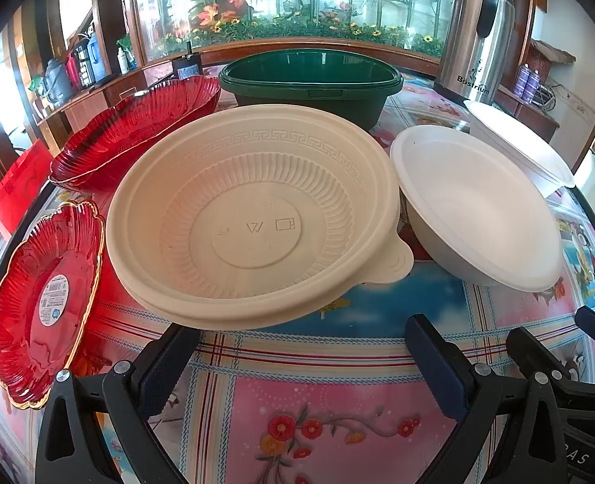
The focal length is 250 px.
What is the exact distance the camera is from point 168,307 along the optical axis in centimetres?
6.4

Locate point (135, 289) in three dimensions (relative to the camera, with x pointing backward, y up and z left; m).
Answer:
(-0.069, -0.015, 0.055)

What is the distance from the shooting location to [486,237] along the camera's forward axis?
0.446ft

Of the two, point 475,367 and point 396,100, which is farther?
point 396,100

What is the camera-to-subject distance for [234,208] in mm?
143

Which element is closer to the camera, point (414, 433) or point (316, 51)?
point (414, 433)

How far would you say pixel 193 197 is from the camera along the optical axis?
0.460 ft

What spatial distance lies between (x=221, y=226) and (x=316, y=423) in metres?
0.113

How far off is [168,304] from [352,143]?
0.109 meters

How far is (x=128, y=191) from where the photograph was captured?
0.104m

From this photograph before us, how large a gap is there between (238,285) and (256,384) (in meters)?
0.048

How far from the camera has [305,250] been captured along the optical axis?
0.417 feet

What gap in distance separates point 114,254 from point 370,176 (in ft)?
0.376

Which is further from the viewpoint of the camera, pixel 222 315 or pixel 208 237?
pixel 208 237

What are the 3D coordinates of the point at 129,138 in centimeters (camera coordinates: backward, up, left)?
(-23.4, 12.9, 20.8)

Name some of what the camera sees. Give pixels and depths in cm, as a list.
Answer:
- table (306,388): 9.3 cm

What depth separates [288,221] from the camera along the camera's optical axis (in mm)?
137

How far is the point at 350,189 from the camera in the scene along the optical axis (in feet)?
0.400
